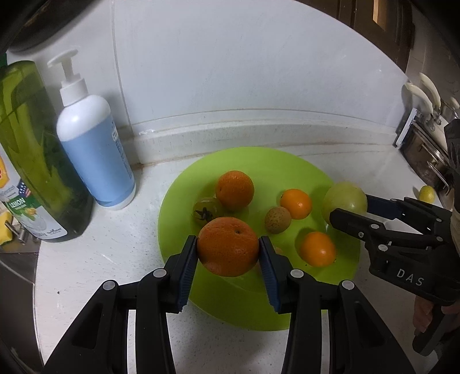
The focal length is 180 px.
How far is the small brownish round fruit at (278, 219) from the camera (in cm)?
17.4
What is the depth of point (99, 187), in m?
0.15
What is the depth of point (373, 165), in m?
0.29
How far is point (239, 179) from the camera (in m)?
0.17
